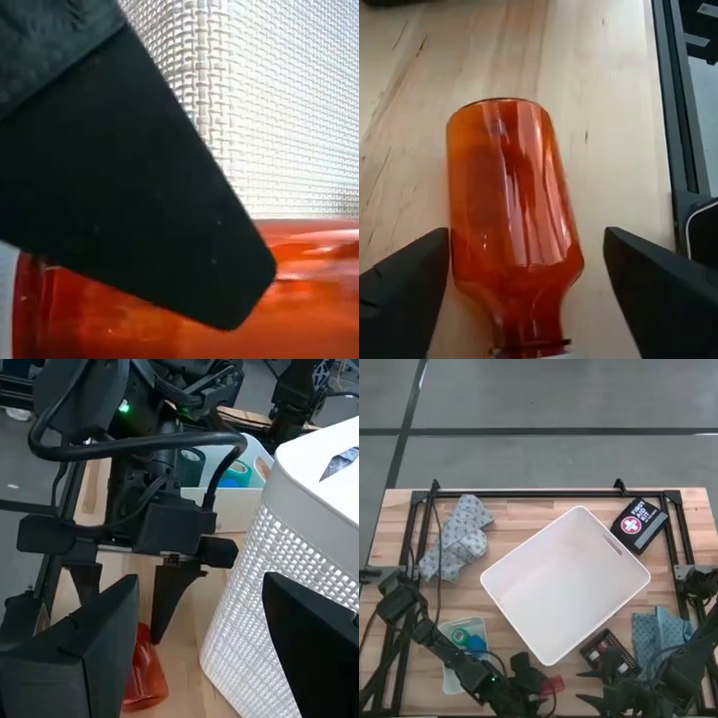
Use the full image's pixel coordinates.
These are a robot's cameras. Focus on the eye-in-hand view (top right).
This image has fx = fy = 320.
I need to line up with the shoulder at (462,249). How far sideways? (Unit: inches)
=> left by 0.8 inches
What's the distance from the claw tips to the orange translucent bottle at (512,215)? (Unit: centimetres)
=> 1.7 centimetres
